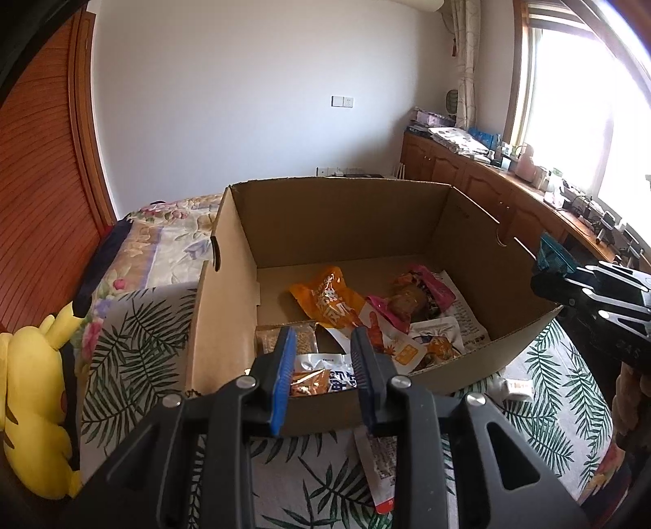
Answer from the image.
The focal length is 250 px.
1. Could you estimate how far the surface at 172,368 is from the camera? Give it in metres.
0.210 meters
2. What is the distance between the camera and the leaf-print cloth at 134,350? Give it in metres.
0.216 meters
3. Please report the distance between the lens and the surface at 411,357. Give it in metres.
0.226 meters
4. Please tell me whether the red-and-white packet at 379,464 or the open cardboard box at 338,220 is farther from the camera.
the open cardboard box
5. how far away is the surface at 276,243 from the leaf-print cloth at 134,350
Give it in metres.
0.225 meters
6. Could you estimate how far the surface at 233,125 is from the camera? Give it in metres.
1.485 meters
